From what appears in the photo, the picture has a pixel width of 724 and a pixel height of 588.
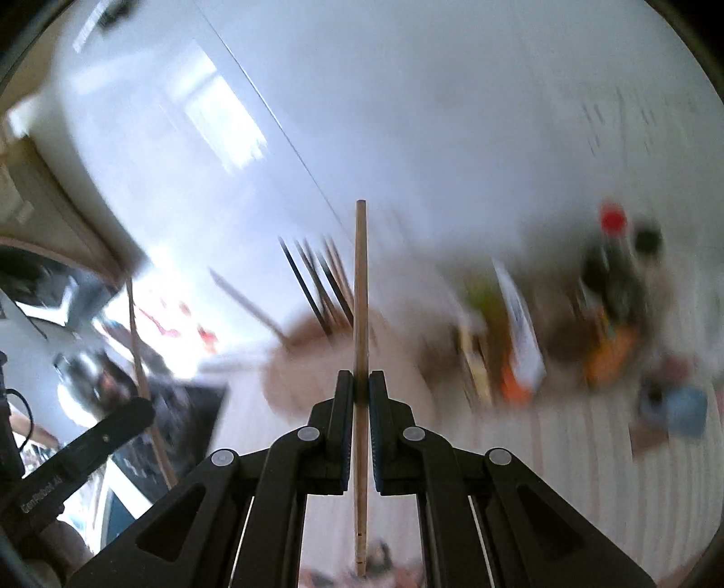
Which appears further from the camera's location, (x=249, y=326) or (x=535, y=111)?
(x=249, y=326)

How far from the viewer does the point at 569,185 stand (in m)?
0.244

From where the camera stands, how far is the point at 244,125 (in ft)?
0.843

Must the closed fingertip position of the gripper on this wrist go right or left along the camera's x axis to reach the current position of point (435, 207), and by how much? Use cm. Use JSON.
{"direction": "right", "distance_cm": 8.7}

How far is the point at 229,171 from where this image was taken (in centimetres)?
30.5

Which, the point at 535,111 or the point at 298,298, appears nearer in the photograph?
the point at 535,111

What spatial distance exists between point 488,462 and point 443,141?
0.294 metres

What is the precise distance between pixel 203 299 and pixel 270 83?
43.8 centimetres

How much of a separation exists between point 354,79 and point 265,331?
48.4 cm

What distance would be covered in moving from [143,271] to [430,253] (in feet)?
1.916

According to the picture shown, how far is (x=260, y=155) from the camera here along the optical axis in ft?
0.944

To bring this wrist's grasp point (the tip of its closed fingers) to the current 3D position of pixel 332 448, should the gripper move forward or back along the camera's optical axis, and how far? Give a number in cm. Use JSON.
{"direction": "back", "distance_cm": 5.8}

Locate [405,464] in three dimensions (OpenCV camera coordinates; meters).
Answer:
(0.012, 0.042, 0.067)

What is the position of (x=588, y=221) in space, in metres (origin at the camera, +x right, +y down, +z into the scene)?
(0.299, -0.117, 0.268)

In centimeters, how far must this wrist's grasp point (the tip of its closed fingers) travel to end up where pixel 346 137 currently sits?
26.2

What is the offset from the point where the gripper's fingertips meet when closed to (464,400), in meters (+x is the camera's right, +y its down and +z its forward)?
(0.145, 0.093, 0.241)

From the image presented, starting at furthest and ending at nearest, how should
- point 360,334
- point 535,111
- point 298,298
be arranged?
point 298,298 > point 535,111 > point 360,334

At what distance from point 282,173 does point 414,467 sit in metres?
0.336

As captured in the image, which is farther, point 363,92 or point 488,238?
point 488,238

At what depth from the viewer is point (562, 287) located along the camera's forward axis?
34.0 cm

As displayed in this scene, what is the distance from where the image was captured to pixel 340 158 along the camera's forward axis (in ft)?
0.928

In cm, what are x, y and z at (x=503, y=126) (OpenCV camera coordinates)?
(14.8, -19.2, 22.1)

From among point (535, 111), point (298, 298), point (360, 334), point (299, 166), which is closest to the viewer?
point (360, 334)

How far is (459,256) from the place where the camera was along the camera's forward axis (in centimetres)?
35.7

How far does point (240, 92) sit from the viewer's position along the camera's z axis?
0.225 m

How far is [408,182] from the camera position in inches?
11.57

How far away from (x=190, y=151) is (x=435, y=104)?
1.020 ft
